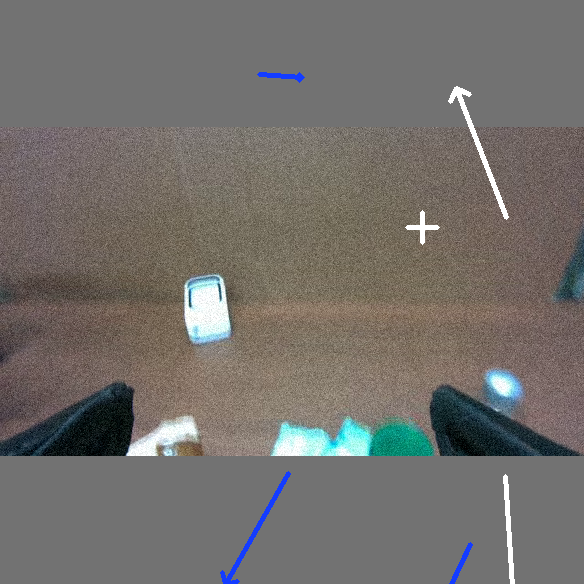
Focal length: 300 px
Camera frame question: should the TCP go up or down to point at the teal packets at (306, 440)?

Down.

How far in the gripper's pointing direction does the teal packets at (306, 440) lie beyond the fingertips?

202 millimetres.

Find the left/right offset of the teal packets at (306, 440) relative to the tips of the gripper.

Right by 21 millimetres.

